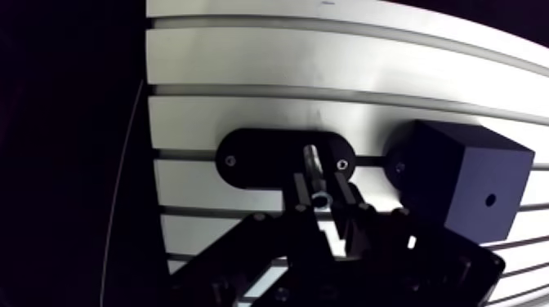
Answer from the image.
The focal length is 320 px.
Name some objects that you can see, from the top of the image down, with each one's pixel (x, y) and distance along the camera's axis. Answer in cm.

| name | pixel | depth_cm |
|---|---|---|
| black mounting plate | [251, 158] | 22.2 |
| black block | [470, 180] | 16.8 |

